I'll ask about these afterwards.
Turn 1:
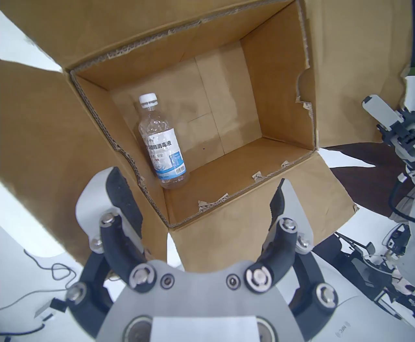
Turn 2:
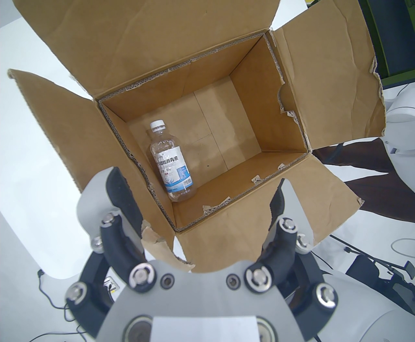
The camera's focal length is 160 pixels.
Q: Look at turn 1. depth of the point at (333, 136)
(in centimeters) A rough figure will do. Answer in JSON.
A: {"answer_cm": 25}
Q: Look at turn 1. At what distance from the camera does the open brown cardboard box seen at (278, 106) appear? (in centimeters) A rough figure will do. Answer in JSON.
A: {"answer_cm": 31}
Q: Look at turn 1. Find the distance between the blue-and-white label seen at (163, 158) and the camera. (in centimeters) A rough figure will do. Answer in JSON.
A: {"answer_cm": 29}
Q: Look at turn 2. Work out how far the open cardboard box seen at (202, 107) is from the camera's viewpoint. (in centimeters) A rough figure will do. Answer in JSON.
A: {"answer_cm": 39}
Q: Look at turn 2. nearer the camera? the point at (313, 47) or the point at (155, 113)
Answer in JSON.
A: {"answer": "point at (313, 47)"}
